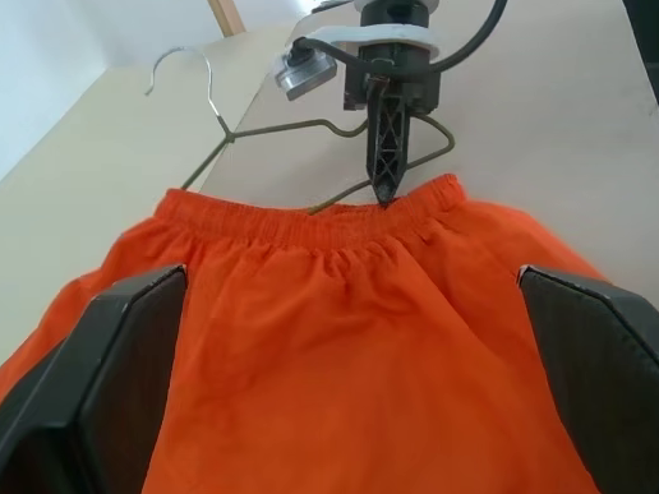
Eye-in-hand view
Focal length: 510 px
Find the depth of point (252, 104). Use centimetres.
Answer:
around 59.0cm
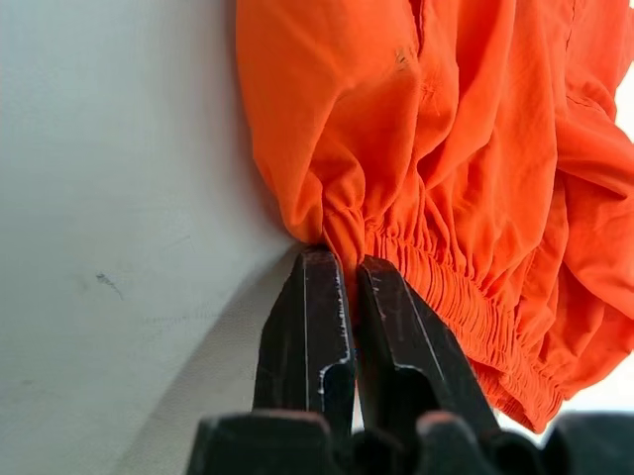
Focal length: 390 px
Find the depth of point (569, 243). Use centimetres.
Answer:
around 18.3cm
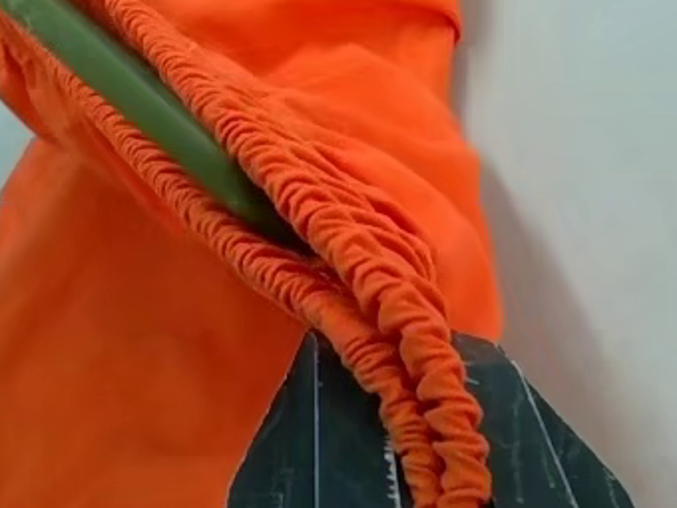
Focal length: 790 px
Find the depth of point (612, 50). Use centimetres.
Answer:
around 25.8cm
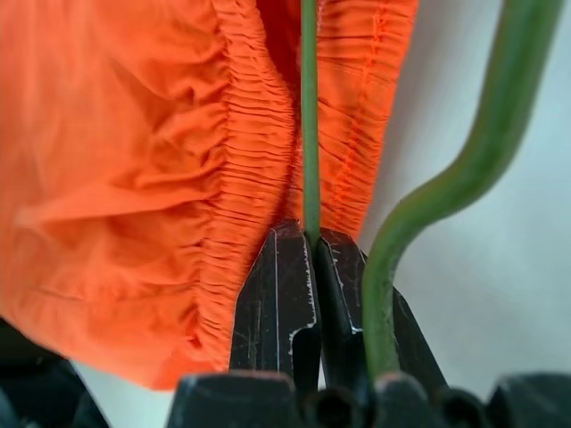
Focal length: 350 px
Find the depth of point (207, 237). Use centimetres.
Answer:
around 11.0cm
